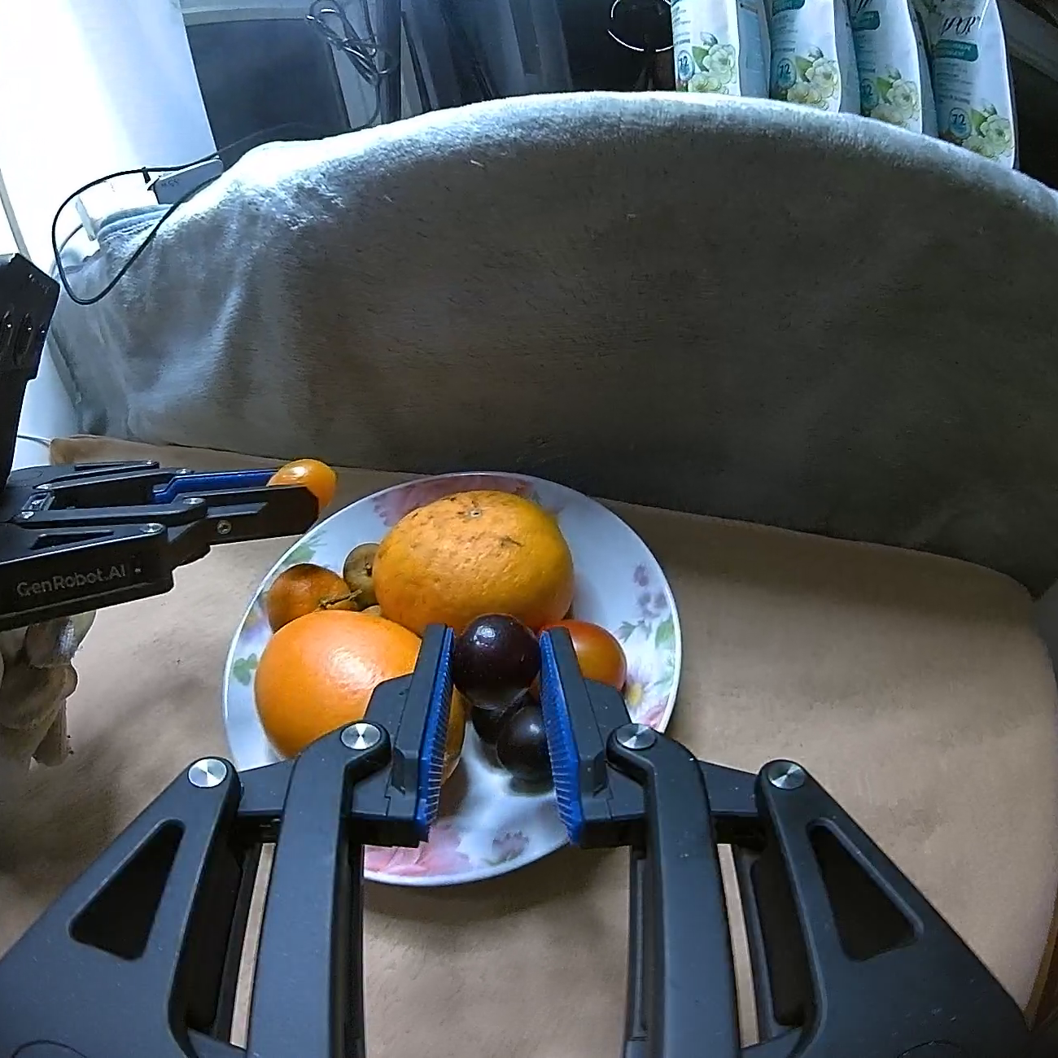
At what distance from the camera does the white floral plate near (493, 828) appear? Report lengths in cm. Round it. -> Looks like 13 centimeters.
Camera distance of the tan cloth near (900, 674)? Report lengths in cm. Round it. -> The camera is 14 centimeters from the tan cloth near (900, 674).
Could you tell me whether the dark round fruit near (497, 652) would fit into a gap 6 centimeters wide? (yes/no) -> yes
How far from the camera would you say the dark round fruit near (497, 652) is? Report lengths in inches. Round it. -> Looks like 5 inches.
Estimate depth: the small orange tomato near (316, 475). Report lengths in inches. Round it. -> It's roughly 7 inches from the lens.
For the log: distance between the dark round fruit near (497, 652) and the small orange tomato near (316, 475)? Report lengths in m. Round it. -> ~0.11 meters
